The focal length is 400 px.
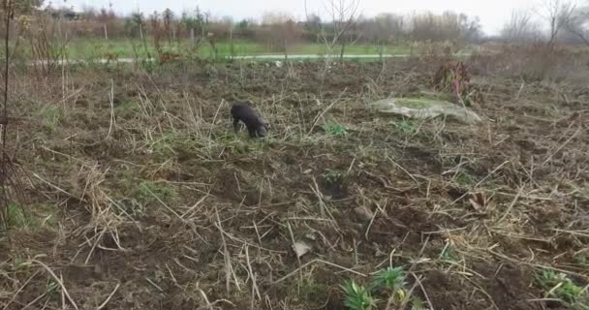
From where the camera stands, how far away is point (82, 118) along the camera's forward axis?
4508 mm

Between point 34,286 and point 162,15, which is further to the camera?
point 162,15

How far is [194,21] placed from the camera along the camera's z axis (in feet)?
30.9

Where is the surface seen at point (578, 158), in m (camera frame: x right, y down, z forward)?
(2.73, 0.03, 3.85)

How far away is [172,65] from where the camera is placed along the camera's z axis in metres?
7.46

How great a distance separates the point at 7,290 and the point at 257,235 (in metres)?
1.27

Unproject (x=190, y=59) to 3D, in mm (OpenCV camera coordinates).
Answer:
(-1988, -1821, 7664)

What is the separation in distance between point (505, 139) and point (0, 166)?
430cm

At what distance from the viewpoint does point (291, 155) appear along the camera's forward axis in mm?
3570

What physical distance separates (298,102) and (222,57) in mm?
3732

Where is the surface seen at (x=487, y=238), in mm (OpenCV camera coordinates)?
(1183, 513, 2457)

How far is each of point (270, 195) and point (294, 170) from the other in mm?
503

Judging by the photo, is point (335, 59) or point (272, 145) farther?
point (335, 59)

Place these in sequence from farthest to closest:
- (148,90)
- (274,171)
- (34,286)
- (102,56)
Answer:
(102,56), (148,90), (274,171), (34,286)

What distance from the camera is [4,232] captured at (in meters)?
2.25

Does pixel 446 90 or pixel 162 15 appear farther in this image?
pixel 162 15

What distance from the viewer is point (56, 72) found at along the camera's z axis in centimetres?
537

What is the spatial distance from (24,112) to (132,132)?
1.12m

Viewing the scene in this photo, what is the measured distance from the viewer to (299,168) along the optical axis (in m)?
3.35

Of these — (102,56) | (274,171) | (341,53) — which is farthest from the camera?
(341,53)

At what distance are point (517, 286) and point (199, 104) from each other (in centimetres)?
415

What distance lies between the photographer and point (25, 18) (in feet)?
6.82

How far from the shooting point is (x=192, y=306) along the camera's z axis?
1.91 metres
